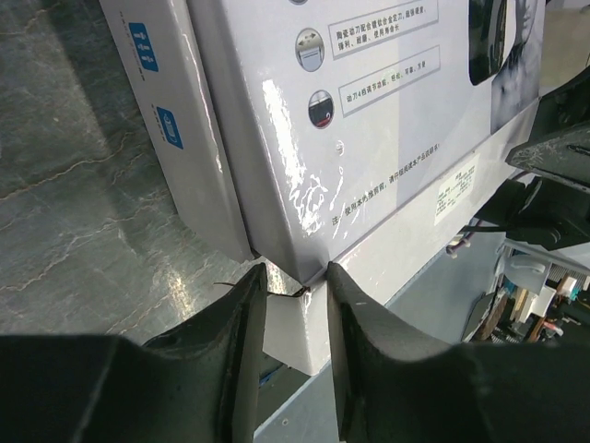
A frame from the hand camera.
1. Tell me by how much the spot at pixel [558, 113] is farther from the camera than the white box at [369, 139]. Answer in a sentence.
How much farther the spot at pixel [558, 113] is than the white box at [369, 139] from the camera: 144 mm.
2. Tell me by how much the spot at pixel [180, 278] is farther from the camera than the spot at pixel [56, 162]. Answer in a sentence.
How much farther the spot at pixel [180, 278] is than the spot at pixel [56, 162] from the camera: 66 mm.
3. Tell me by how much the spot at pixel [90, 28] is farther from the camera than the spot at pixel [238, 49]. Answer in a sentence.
How much farther the spot at pixel [90, 28] is than the spot at pixel [238, 49] from the camera: 37 mm.
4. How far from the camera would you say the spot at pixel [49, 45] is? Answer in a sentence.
From where the picture was taken, the spot at pixel [49, 45] is about 133 mm away.
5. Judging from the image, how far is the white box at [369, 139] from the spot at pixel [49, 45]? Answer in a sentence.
In the real scene, the white box at [369, 139] and the spot at pixel [49, 45] are separated by 127 mm, point to point.
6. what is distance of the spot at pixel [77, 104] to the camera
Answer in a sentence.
The estimated depth of the spot at pixel [77, 104] from the camera is 146 mm.
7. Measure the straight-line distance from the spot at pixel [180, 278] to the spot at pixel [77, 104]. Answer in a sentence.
The direct distance between the spot at pixel [180, 278] and the spot at pixel [77, 104] works out to 107 mm.
